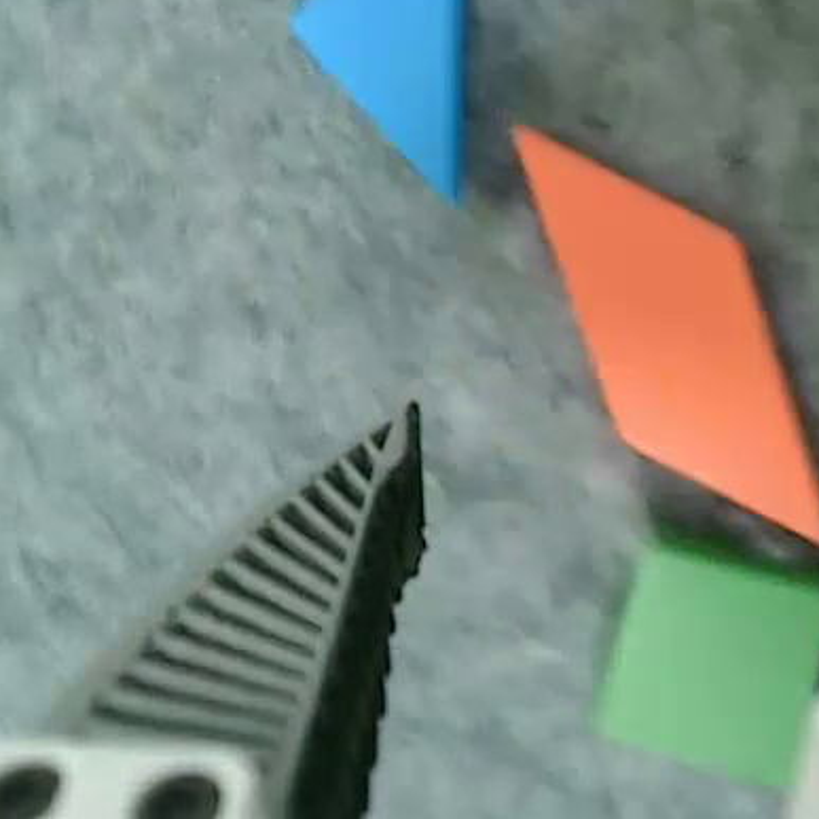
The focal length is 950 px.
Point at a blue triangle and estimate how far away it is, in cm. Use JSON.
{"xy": [401, 13], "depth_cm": 13.4}
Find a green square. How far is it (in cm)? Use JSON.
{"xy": [716, 659], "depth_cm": 14.4}
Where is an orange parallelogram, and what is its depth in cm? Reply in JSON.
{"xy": [676, 320], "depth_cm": 13.6}
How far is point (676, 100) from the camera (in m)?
0.140
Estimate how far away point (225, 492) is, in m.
0.160
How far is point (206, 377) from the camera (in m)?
0.156
